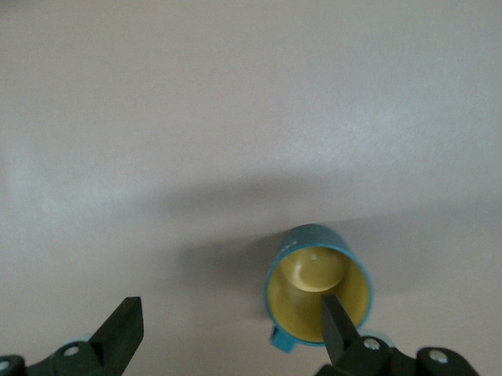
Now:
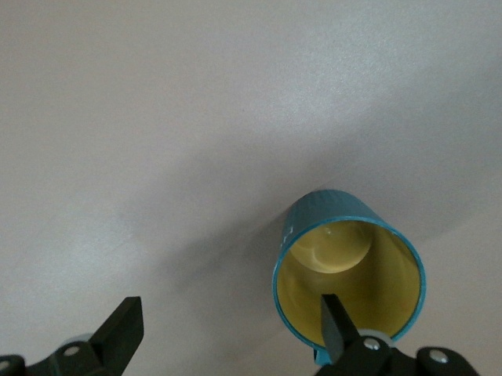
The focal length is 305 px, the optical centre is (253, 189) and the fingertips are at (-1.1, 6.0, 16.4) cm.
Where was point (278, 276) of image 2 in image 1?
[271, 278]
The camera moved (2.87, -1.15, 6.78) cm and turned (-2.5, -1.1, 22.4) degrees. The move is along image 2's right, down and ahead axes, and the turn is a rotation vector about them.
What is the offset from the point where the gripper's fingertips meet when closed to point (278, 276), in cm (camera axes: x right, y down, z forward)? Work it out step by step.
Match in image 1: (271, 278)
Lens distortion: small
With the camera's turn undone = (271, 278) rotated by (2.5, 1.1, -22.4) degrees = (306, 250)
Disparity in x = 306 − 278 = 28 px
Pixels from centre = 306 − 253 = 53 px
Depth = (focal length × move right − pixels from centre × move ahead) ÷ disparity = (305 × 2.87 − 53 × 6.78) ÷ 28 = (875.35 − 359.34) ÷ 28 = 516.01 ÷ 28 = 18.4 cm
Right of the camera = (x − centre x) × depth ÷ focal length = (278 − 253) × 18.4 ÷ 305 = 1.5 cm
Down from the camera = (y − centre y) × depth ÷ focal length = (276 − 189) × 18.4 ÷ 305 = 5.2 cm
From the fingertips = (right, down, depth) − fingertips = (1.5, 5.2, 18.4) − (-1.1, 6.0, 16.4) = (2.6, -0.8, 2.0) cm
Is that point where the fingertips would close? no
